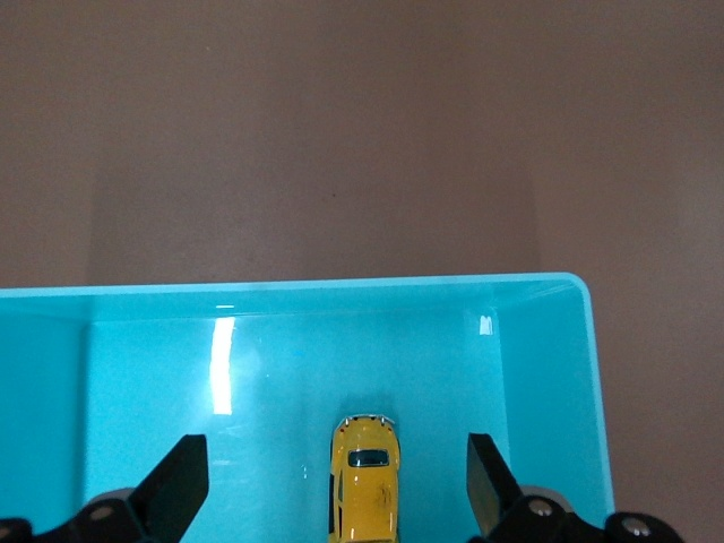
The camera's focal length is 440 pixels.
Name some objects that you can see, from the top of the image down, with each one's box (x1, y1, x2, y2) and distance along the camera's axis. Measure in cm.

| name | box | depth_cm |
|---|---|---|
| blue plastic bin | [0, 274, 613, 543] | 28.8 |
| yellow toy car | [328, 415, 400, 543] | 26.8 |

